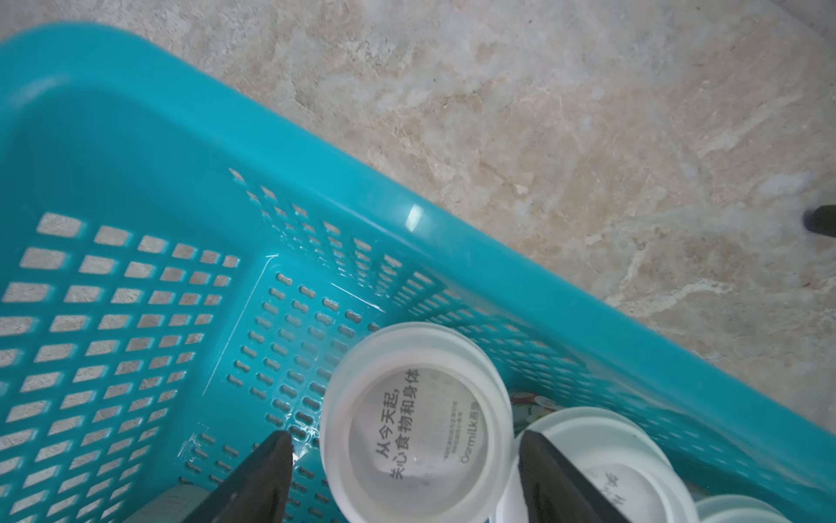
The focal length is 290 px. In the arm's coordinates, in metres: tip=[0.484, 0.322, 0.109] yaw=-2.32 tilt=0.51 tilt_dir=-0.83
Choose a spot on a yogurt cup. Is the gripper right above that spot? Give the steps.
Yogurt cup: pixel (416, 426)
Spot straight below the gripper: (406, 434)
Gap right in the image ~ 0.004 m
Gap up in the image ~ 0.002 m
Image right, in the arm's axes = (cos(yaw), sin(yaw)) = (cos(-2.32), sin(-2.32)) = (-0.681, -0.732)
Image up, in the arm's axes = (-sin(yaw), cos(yaw)) = (0.732, -0.681)
Move = gap right * image right + gap up * image up = 0.004 * (-0.681, -0.732) + 0.002 * (0.732, -0.681) = (-0.001, -0.004) m
Goal = tip + move = (0.484, 0.322) + (-0.001, -0.004) = (0.483, 0.318) m
Distance to move = sqrt((-0.001)**2 + (-0.004)**2) = 0.004 m
Lined up (within 0.02 m)? 0.004 < 0.02, so yes
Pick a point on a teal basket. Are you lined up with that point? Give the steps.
Teal basket: pixel (210, 251)
Spot straight below the gripper: (406, 434)
Gap right in the image ~ -0.099 m
Gap up in the image ~ 0.064 m
Image right, in the arm's axes = (cos(yaw), sin(yaw)) = (cos(-2.32), sin(-2.32)) = (-0.681, -0.732)
Image up, in the arm's axes = (-sin(yaw), cos(yaw)) = (0.732, -0.681)
Move = gap right * image right + gap up * image up = -0.099 * (-0.681, -0.732) + 0.064 * (0.732, -0.681) = (0.114, 0.029) m
Goal = tip + move = (0.484, 0.322) + (0.114, 0.029) = (0.598, 0.351) m
Distance to move = sqrt(0.114**2 + 0.029**2) = 0.118 m
Lined up (within 0.02 m)? 0.118 >= 0.02, so no
